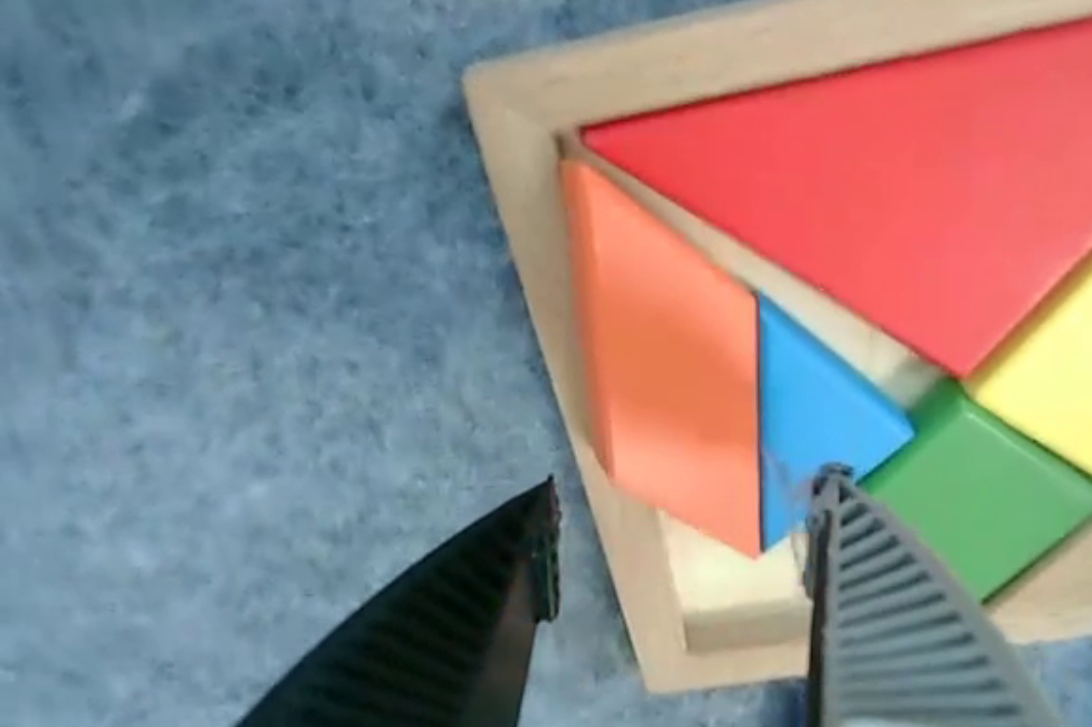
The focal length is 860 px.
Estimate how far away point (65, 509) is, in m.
0.16
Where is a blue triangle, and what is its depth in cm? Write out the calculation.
Location: (821, 409)
Endpoints: (760, 421), (905, 416)
Apparent size = √((905 − 760)² + (421 − 416)²) = 145 px
Physical size ≈ 2.3 cm
Distance from the camera = focal length × physical size / apparent size = 860 × 2.3 / 145 = 13.6 cm
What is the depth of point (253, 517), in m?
0.16
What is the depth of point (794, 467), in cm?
13.8
